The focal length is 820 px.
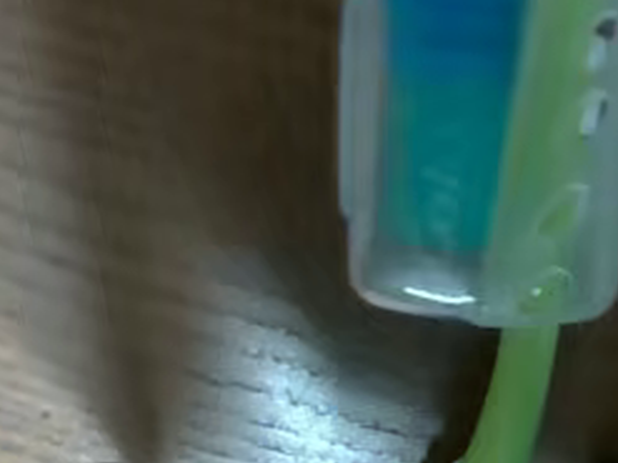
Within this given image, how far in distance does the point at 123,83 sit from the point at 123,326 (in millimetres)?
29

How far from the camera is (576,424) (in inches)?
3.62

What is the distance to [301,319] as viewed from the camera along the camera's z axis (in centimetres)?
9.2

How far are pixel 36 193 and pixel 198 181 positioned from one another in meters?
0.02

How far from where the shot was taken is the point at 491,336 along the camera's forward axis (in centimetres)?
8.9

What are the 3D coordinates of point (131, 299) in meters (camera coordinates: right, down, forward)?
(-0.020, 0.008, 0.095)

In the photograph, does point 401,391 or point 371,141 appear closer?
point 371,141

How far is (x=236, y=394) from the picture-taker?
0.10m

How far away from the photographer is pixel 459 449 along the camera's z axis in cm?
9.6

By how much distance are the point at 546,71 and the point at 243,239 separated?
3.9cm

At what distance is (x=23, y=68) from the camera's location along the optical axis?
0.09 m

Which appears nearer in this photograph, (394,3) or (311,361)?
(394,3)

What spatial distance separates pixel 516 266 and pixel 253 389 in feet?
0.13

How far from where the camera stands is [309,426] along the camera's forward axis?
0.321ft

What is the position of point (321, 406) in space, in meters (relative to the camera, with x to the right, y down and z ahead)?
(0.002, 0.021, 0.096)

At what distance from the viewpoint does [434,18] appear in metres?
0.07

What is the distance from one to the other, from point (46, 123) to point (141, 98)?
0.01 m

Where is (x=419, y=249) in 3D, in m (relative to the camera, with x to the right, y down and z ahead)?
(0.010, 0.002, 0.072)

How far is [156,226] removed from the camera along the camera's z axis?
9.0cm

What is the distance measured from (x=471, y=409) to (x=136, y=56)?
0.05 meters
